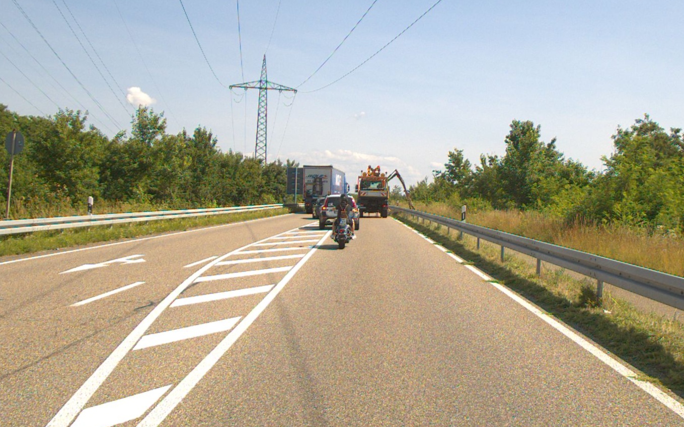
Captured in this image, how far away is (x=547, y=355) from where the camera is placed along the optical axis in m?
7.87

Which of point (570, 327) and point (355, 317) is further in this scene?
point (355, 317)

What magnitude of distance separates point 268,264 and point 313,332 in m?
8.94

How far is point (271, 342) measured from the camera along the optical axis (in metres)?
8.51

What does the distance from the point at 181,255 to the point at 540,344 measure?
13335mm

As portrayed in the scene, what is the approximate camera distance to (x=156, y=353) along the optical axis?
25.9 feet

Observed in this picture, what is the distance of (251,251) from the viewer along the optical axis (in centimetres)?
2186

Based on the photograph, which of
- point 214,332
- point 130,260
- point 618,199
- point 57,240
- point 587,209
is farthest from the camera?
point 618,199

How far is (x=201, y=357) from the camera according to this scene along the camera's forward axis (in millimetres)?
7863

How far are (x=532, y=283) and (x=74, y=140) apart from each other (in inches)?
1224

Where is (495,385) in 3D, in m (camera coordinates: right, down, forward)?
(1.26, 1.35, 6.67)

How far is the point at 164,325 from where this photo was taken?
9596 millimetres

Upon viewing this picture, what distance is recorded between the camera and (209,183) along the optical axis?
245ft

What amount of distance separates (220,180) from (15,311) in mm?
64642

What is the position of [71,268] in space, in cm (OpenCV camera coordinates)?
(-540, 104, 1652)

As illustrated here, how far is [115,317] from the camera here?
401 inches

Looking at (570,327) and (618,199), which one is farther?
(618,199)

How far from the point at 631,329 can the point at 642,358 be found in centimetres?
130

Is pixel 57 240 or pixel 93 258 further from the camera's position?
pixel 57 240

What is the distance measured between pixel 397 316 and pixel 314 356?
2.69 metres

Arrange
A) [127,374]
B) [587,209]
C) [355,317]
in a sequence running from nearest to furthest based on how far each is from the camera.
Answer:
[127,374], [355,317], [587,209]

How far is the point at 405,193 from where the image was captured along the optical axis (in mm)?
66591

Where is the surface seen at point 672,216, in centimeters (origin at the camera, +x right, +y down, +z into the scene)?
(1061, 8, 2569)
